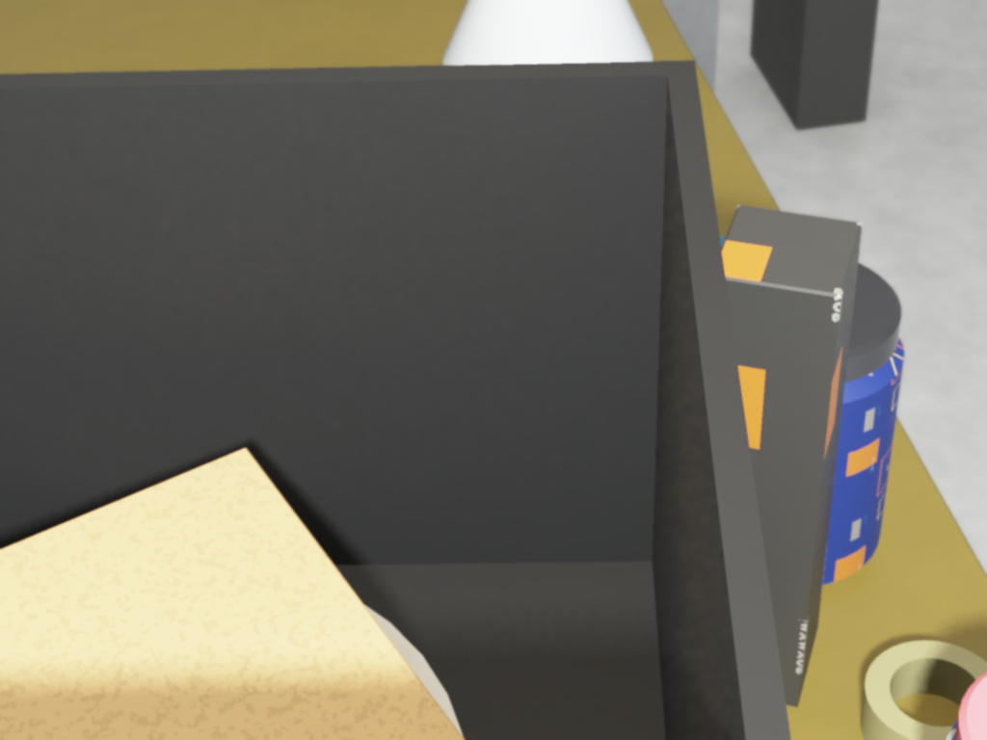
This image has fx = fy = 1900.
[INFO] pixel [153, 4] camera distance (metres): 1.128
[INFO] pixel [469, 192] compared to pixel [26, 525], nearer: pixel [469, 192]
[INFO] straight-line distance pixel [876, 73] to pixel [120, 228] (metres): 1.800
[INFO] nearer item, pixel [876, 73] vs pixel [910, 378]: pixel [910, 378]
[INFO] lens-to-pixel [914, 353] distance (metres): 1.889
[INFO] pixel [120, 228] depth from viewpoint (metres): 0.649
